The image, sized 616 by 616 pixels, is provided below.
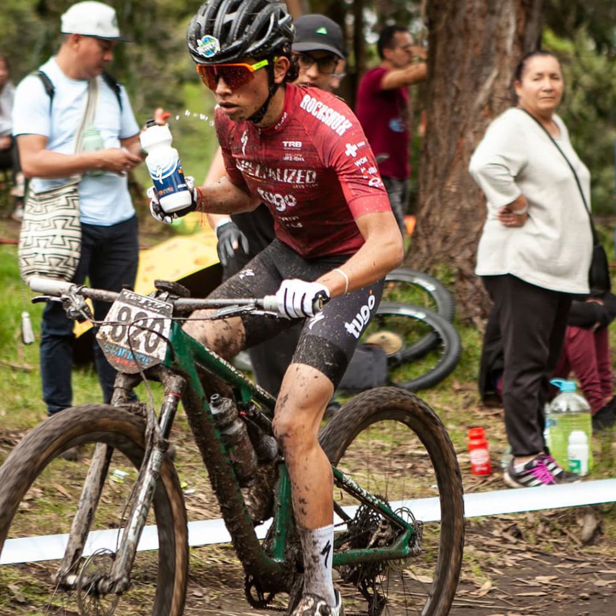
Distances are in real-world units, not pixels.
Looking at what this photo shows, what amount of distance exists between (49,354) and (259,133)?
452cm

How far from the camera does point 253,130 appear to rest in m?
7.71

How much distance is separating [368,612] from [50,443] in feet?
8.85

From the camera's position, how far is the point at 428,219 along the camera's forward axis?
17.9 m

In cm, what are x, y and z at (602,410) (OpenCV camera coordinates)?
(193, 67, 1398)

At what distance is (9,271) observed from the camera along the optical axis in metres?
19.8

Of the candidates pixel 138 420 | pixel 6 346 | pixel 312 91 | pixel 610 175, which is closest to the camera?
pixel 138 420

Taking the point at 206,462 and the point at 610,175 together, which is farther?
the point at 610,175

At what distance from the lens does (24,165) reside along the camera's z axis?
1120cm

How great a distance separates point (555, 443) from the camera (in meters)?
12.6

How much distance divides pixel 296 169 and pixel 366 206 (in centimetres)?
60

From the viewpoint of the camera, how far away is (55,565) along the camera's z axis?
25.7 feet

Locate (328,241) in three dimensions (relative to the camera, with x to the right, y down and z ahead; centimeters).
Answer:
(8, -25, 810)

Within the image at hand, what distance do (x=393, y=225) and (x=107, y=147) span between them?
4.85 m

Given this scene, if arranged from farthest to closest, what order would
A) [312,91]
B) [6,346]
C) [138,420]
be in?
1. [6,346]
2. [312,91]
3. [138,420]

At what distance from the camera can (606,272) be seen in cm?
1265

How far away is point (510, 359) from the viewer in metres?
12.0

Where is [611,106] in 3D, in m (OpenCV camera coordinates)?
(3.56, -2.37, 24.95)

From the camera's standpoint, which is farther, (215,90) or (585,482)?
(585,482)

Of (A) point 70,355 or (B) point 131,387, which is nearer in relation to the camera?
(B) point 131,387

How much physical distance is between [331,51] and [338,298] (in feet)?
12.6

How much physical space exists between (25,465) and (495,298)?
6.93 metres

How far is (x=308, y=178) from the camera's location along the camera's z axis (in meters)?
7.53
